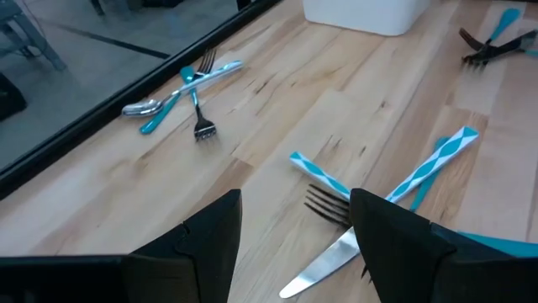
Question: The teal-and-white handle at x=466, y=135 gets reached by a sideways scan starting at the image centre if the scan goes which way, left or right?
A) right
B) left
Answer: A

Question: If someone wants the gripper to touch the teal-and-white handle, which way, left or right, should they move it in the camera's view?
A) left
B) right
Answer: B

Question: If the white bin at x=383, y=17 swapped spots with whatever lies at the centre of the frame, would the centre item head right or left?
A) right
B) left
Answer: A

